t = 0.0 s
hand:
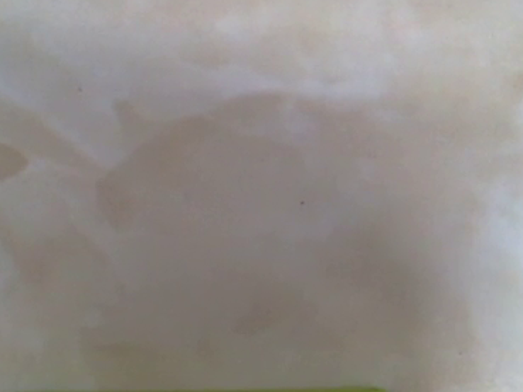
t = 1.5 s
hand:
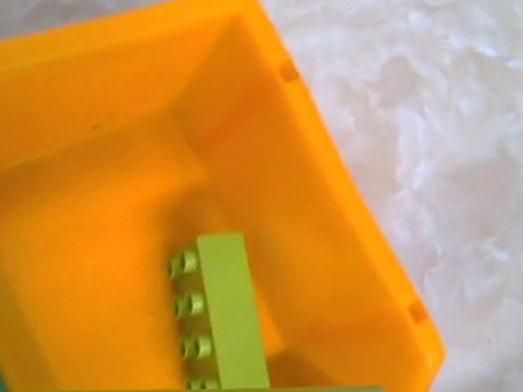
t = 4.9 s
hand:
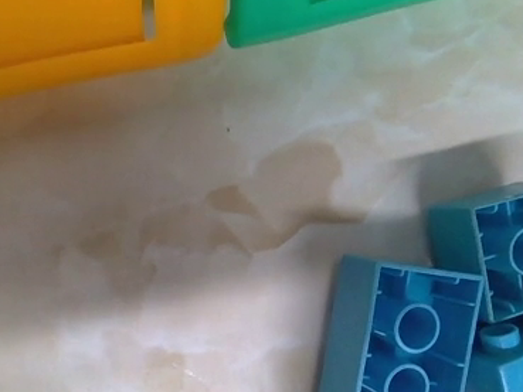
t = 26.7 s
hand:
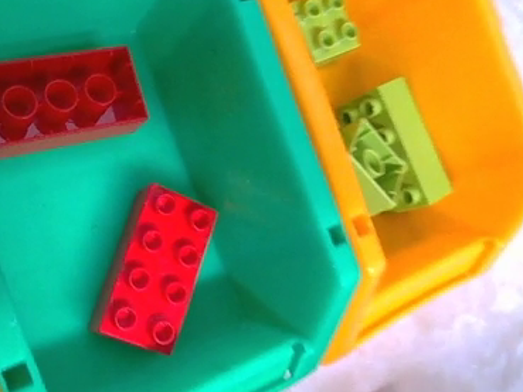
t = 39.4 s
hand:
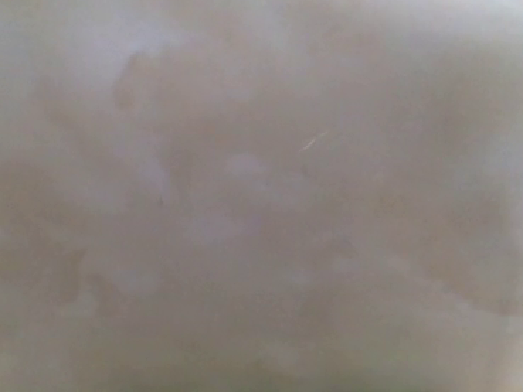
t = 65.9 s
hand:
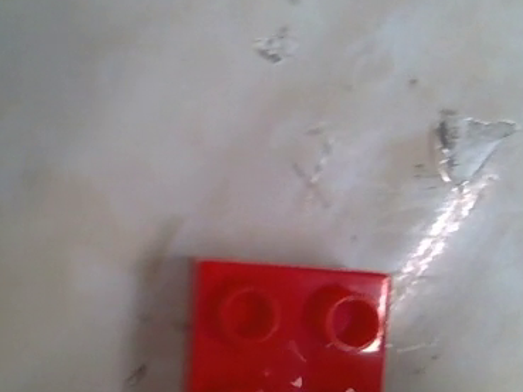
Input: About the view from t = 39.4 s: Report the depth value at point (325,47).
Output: 72mm.
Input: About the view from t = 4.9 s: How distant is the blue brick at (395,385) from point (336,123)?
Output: 74mm.
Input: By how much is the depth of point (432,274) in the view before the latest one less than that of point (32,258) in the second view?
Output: 121mm.
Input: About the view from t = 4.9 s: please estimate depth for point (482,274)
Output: 150mm.
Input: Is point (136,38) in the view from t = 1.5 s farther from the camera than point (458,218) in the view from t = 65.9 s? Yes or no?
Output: Yes.
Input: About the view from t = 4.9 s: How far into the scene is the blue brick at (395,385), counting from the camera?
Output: 150mm.
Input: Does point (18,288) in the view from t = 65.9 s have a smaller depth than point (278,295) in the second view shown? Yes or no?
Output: Yes.
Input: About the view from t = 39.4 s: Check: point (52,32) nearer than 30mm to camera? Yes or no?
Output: No.
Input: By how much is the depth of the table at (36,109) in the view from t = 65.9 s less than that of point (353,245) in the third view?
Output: 64mm.
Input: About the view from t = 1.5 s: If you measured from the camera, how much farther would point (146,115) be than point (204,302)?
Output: 38mm.
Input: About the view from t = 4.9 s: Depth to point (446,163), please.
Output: 175mm.
